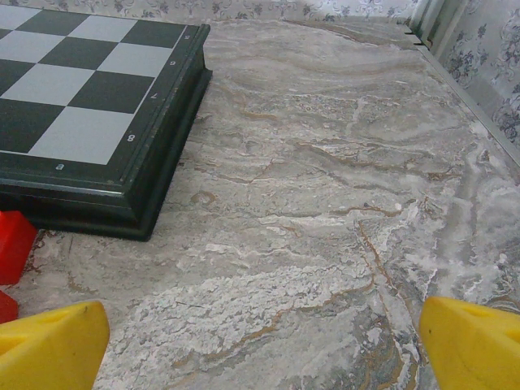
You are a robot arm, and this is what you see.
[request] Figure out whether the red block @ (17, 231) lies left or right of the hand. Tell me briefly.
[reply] Left.
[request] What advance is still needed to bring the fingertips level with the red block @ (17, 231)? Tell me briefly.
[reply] Around 6.5cm to go.
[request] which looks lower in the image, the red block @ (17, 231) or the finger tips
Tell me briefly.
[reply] The finger tips are lower in the image.
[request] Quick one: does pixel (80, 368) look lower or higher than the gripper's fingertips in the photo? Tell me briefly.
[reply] Pixel (80, 368) is lower in the photo.
